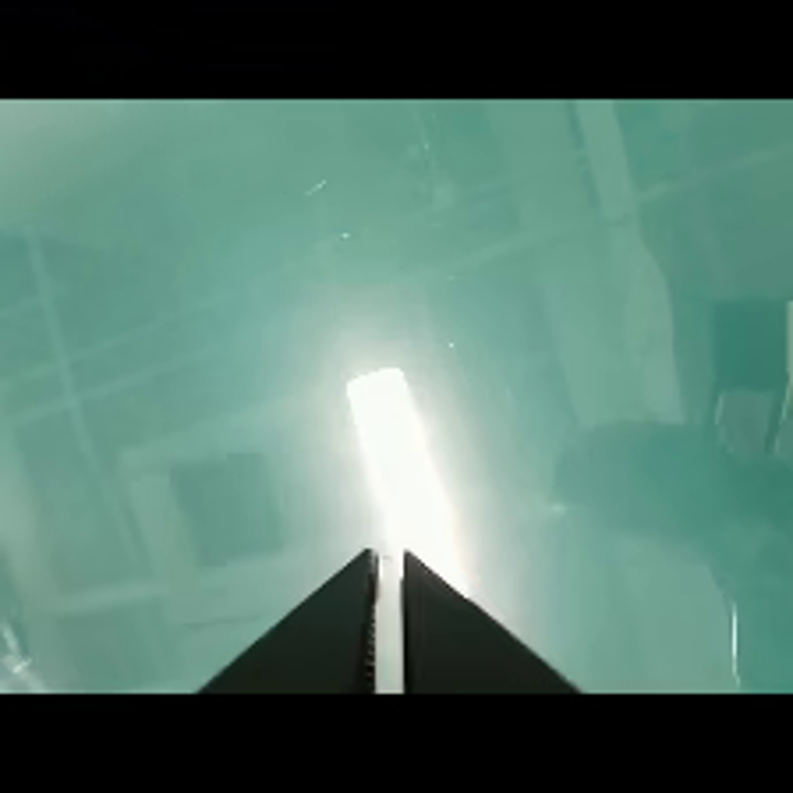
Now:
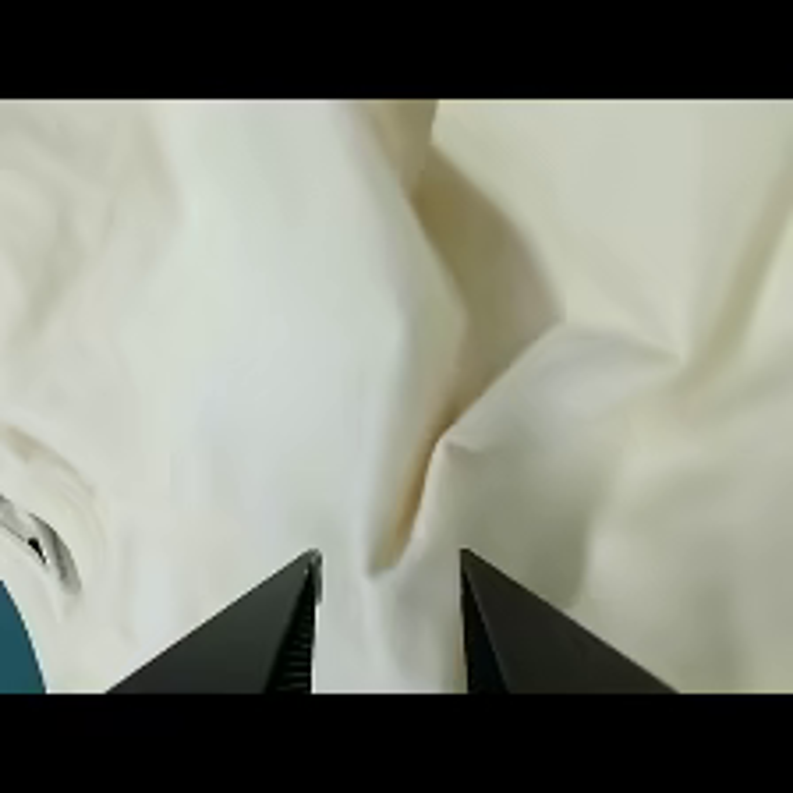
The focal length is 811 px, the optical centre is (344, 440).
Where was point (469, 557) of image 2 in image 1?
on the gripper
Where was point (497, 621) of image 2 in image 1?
on the gripper
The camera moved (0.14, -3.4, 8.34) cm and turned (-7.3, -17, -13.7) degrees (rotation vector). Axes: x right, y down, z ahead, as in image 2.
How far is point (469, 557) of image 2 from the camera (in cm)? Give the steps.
In image 1: it moves with the camera, so can't triangulate
Estimated depth ≈ 16.2 cm
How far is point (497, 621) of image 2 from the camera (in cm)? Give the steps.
In image 1: it moves with the camera, so can't triangulate
Estimated depth ≈ 13.1 cm
